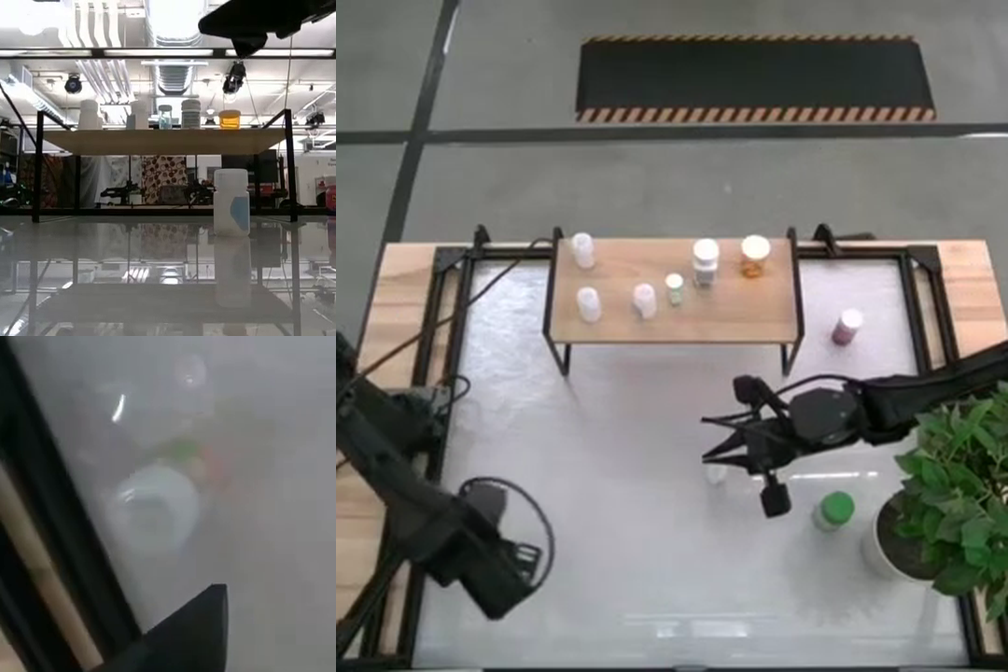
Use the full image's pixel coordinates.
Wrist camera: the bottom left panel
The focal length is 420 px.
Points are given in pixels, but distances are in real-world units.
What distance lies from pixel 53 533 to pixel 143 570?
0.05 m

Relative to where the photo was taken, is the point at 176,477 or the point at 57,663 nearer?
the point at 176,477

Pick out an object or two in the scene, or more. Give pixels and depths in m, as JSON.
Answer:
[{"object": "white-capped bottle", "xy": [157, 499], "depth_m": 0.230}]

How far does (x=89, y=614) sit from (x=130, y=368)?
0.458 ft

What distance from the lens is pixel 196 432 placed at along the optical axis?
0.21 m

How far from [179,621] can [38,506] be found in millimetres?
169

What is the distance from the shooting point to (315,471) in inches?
7.65

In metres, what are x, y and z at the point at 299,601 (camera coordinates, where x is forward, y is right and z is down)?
(0.226, 0.074, 0.055)

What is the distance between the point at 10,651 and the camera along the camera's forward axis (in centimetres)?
29.2

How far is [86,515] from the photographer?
248 millimetres

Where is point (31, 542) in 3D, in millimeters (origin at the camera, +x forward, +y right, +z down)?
(249, -72, 22)

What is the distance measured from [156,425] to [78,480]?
0.185ft

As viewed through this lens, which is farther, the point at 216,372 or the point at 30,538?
the point at 30,538

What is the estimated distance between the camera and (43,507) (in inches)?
9.28

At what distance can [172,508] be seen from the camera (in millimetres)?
229

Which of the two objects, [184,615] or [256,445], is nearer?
[184,615]

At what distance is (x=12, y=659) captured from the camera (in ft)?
0.97

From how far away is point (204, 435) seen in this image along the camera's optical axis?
0.21 m
